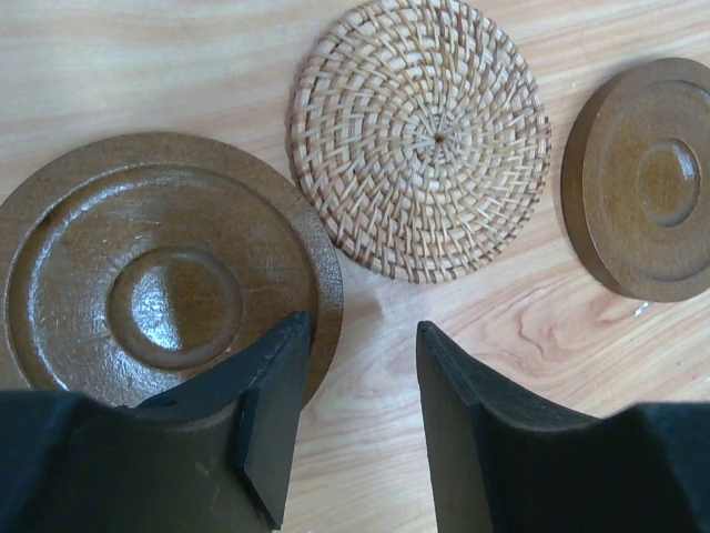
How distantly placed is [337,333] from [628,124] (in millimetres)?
154

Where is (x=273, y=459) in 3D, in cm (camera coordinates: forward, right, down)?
(9.7, -2.0, 4.2)

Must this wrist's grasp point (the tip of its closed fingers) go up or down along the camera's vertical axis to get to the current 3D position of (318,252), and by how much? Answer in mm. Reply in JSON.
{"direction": "up", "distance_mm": 25}

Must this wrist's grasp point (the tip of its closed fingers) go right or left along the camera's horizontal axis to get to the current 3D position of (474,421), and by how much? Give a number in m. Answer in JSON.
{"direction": "right", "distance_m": 0.018}

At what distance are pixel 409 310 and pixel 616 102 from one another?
0.12 meters

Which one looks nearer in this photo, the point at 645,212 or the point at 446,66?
the point at 446,66

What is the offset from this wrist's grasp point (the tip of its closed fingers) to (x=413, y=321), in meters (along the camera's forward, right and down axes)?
(0.025, 0.021, 0.002)

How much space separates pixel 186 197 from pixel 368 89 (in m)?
0.07

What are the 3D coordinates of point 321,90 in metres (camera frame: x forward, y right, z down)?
(0.153, -0.014, -0.064)

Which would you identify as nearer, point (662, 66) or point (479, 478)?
point (479, 478)

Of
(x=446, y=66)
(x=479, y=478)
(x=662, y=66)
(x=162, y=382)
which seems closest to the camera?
(x=479, y=478)

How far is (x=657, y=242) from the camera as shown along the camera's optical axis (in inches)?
7.76

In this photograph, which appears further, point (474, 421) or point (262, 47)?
point (262, 47)

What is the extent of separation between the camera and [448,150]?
0.17 meters

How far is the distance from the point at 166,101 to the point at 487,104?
0.389 feet

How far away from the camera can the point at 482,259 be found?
176 mm

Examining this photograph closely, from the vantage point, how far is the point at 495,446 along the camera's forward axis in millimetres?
57

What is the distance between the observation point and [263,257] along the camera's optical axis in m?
0.15

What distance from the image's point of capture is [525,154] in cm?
17.7

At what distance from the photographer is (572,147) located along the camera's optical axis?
7.30 inches

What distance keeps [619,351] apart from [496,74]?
0.14 metres

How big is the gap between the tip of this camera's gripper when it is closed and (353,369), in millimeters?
27

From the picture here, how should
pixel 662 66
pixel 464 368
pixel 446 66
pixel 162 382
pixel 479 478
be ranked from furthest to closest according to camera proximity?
pixel 662 66 > pixel 446 66 > pixel 162 382 > pixel 464 368 > pixel 479 478

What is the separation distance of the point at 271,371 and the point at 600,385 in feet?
0.59

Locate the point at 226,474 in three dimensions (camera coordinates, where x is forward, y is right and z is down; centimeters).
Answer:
(6.6, -2.1, 3.1)

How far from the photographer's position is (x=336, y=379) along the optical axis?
0.17m

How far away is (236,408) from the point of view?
70 millimetres
